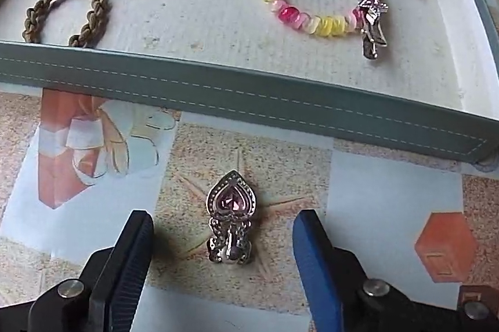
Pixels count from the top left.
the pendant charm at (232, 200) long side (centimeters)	3.4
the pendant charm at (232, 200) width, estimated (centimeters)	1.5
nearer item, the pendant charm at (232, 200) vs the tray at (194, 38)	pendant charm
